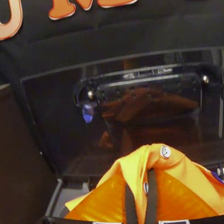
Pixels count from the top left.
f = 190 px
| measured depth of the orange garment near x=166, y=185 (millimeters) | 111 |
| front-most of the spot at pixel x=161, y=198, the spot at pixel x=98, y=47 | spot at pixel x=161, y=198 |
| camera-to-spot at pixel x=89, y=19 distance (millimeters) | 706 |
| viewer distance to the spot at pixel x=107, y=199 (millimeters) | 102 |
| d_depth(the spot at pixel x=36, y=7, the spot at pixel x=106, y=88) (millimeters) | 435 |
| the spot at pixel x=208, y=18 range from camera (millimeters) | 604 |
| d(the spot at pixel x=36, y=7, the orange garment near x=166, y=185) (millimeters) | 934 |
